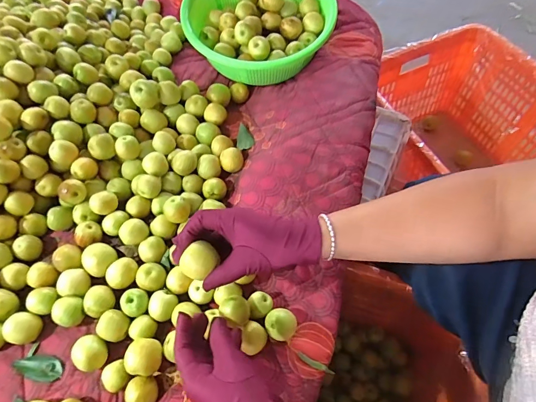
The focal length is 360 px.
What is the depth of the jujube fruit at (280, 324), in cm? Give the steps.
Opposite edges: (281, 307), (281, 341)
Real size ≈ 4.1 cm
Size in pixels = 341 - 307 = 34 px
Depth = focal length * real size / size in pixels = 360 * 4.1 / 34 = 43.4 cm
